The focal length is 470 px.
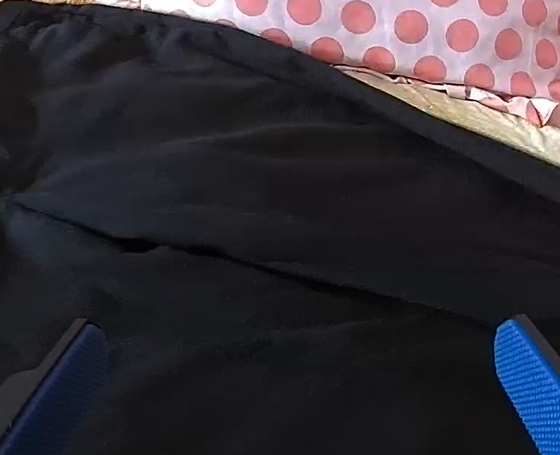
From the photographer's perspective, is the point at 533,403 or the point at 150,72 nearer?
the point at 533,403

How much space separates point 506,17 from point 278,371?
0.347 metres

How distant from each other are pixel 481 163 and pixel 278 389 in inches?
6.85

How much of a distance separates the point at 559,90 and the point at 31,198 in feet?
1.393

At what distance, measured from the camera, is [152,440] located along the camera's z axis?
0.433ft

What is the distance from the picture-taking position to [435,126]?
26.5 cm

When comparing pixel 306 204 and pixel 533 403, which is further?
pixel 306 204

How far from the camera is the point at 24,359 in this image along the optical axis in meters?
0.142

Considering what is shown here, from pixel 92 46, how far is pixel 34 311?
24.6 centimetres

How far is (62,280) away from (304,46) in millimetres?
286

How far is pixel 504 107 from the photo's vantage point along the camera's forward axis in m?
0.365

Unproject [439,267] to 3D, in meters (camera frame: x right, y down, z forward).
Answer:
(0.069, 0.018, 0.194)

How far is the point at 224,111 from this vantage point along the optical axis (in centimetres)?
27.3

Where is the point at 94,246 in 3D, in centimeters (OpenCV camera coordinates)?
(-7.3, 0.8, 17.6)

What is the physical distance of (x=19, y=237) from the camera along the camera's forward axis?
17.4cm

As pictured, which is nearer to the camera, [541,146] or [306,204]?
[306,204]

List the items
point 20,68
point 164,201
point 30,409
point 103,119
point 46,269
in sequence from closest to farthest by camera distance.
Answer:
point 30,409
point 46,269
point 164,201
point 103,119
point 20,68

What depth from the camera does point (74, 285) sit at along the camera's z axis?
0.547ft

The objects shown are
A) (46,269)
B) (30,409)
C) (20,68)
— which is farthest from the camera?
(20,68)

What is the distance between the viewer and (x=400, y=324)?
0.177 meters

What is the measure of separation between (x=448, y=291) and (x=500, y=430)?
64 mm

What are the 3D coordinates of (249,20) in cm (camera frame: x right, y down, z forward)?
(-2.7, -17.1, 36.5)

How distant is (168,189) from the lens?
0.649ft
